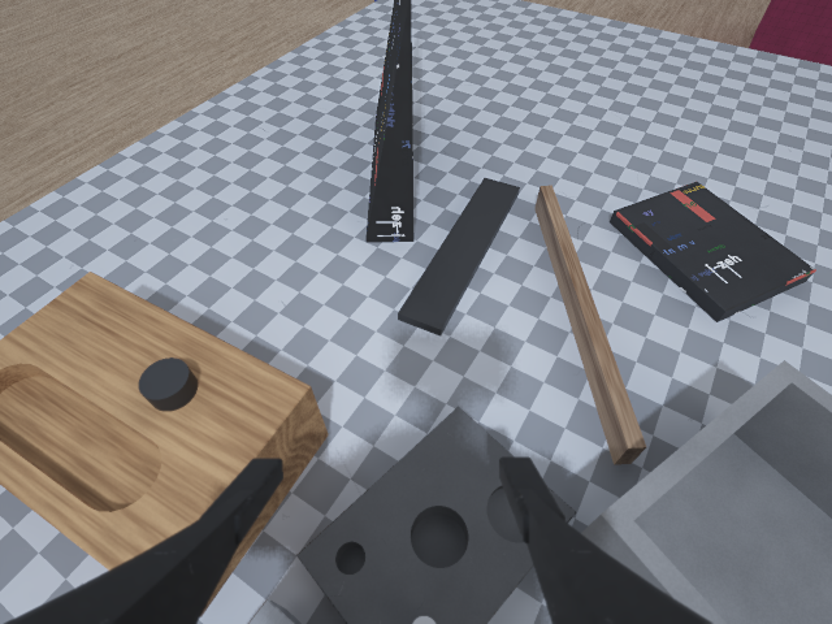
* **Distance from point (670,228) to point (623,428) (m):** 0.157
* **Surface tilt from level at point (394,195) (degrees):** 90
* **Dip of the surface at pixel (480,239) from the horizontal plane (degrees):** 1
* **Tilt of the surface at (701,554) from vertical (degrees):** 90
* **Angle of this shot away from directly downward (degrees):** 38
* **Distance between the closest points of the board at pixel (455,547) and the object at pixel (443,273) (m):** 0.051
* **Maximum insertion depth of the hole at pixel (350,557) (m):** 0.010
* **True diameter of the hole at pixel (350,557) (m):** 0.012
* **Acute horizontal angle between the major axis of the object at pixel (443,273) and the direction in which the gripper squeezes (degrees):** 64
